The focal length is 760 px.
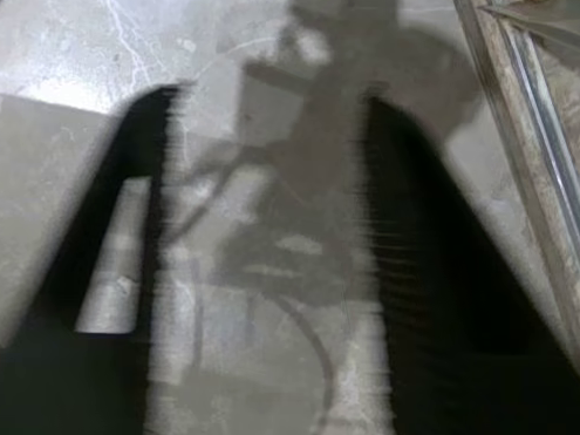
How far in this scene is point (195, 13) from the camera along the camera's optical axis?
0.491 metres

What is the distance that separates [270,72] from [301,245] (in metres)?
0.136

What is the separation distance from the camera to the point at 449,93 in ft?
1.720

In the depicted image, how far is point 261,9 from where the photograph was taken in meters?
0.494

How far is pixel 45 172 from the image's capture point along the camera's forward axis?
1.687 feet

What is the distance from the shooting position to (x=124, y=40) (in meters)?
0.493

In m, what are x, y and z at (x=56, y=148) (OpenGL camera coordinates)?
(-0.163, 0.048, -0.510)

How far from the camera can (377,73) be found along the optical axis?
0.518 meters

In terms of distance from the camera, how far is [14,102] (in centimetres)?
49.4

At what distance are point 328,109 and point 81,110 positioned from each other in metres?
0.171

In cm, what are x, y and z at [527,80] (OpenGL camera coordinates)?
(14.8, 8.8, -49.4)

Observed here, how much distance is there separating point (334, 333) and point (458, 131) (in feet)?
0.603

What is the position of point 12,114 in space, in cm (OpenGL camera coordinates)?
(-19.1, 7.1, -49.6)

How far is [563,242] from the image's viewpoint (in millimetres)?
559

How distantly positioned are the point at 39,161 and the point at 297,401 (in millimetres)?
286

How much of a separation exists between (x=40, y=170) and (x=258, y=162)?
0.505ft

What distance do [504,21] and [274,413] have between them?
1.159 feet

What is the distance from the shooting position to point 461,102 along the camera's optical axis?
528mm
